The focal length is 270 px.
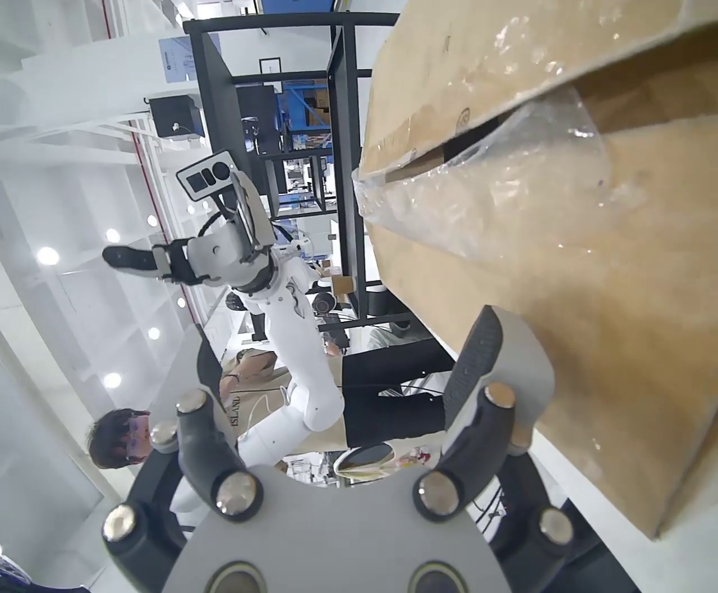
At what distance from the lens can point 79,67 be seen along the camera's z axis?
2.725 m

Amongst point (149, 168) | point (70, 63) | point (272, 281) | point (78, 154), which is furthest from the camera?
point (149, 168)

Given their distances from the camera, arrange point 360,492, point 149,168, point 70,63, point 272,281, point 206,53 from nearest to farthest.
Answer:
point 360,492, point 272,281, point 206,53, point 70,63, point 149,168

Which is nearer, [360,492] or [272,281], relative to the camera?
[360,492]

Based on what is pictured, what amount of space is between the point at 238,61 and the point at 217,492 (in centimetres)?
442.7

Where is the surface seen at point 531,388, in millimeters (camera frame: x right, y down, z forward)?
(52, 25, 76)

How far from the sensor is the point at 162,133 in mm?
3283

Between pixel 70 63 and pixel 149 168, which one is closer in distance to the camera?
pixel 70 63

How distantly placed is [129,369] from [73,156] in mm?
3078

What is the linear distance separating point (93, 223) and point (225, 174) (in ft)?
16.403

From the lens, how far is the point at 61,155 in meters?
3.241

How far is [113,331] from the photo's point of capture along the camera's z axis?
12.562 feet

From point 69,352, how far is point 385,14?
444.8 cm

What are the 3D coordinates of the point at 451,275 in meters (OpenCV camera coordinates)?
(0.068, -0.016, 0.176)

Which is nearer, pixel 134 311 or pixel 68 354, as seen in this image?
pixel 68 354

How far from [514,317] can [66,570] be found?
15.023ft

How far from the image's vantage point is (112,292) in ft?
12.788

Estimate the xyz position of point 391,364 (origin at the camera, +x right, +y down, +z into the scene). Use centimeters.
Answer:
(17.2, 25.8, 108.9)

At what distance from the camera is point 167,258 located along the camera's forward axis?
249mm

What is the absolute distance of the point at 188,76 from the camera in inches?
118.90

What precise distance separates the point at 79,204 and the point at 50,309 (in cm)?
152.2

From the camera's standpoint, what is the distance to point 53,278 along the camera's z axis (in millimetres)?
3058

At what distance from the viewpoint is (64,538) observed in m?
2.589
